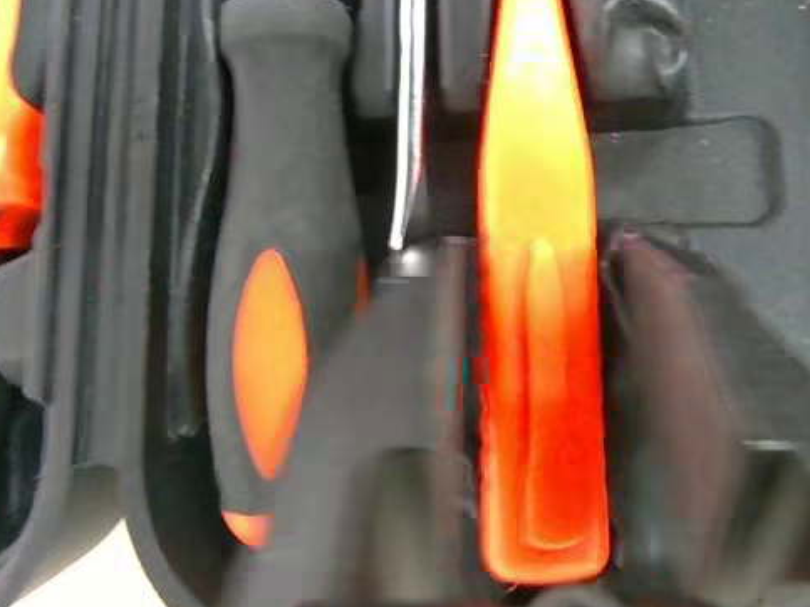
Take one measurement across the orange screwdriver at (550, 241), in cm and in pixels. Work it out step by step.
Real span ≈ 1.7 cm
Edge pixels: (481, 245), (596, 240)
Apparent span = √((596 - 481)² + (245 - 240)²) = 115 px
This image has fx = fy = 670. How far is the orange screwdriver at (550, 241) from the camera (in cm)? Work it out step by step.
Distance from the camera = focal length × real span / apparent span = 670 × 1.7 / 115 = 9.9 cm
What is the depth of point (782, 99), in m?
0.114
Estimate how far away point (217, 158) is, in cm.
10.8
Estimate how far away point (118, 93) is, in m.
0.106
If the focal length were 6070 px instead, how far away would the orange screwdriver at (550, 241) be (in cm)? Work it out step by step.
Distance from the camera = focal length × real span / apparent span = 6070 × 1.7 / 115 = 89.7 cm
